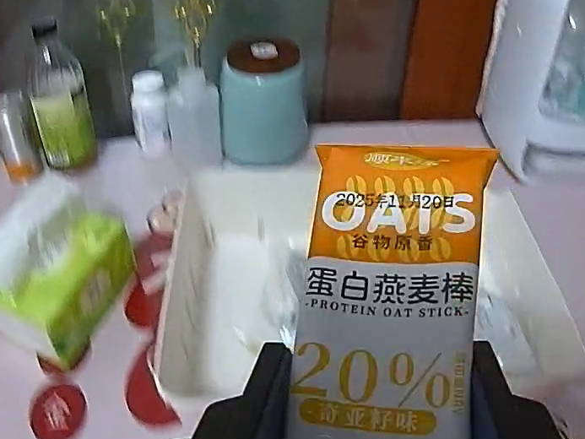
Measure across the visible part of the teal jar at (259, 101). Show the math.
Real span ≈ 9.7 cm
Edges: (222, 104), (304, 99)
Span in the image = sqrt((304 - 222)^2 + (104 - 99)^2) = 82 px
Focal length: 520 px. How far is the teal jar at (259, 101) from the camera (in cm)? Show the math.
Distance = focal length * real span / span in the image = 520 * 9.7 / 82 = 61.5 cm
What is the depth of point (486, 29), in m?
0.700
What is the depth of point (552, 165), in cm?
64.9
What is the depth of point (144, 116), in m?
0.585
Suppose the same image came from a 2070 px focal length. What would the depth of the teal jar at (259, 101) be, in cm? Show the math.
Distance = focal length * real span / span in the image = 2070 * 9.7 / 82 = 244.9 cm
